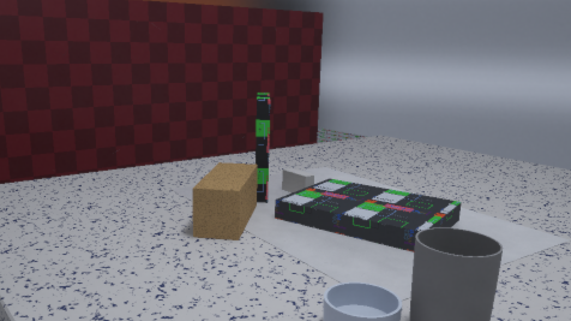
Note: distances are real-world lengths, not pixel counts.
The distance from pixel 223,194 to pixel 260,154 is 0.155 metres.
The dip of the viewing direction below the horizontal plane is 12°.
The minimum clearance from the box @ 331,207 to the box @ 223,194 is 0.031 metres.
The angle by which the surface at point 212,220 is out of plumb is 0°.
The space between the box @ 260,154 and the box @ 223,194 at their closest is 0.016 metres.
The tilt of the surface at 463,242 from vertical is 0°.
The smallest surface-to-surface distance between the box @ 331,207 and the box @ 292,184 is 0.015 metres.
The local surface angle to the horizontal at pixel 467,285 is 89°.
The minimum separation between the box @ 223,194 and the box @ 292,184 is 0.085 metres.
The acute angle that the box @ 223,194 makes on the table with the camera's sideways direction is 84°.
